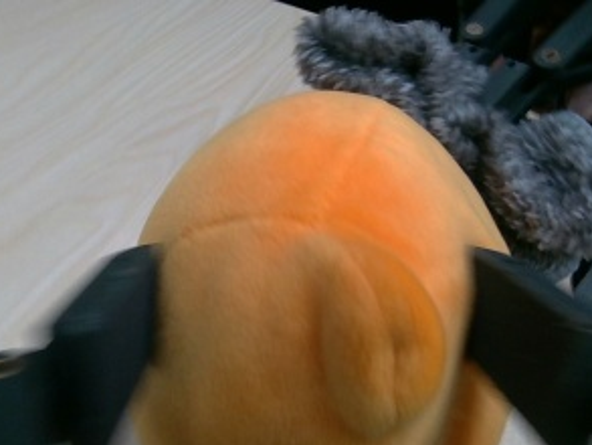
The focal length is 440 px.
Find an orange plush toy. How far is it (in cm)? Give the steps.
Position in the image: (314, 387)
Opposite edges: (160, 288), (471, 288)
Size in the image = 471 − 160 = 311 px
Physical size ≈ 6.1 cm
Distance from the camera = focal length × physical size ÷ size in the image = 440 × 6.1 ÷ 311 = 8.6 cm
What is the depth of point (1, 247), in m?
0.202
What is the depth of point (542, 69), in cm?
13.7
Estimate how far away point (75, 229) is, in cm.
21.5
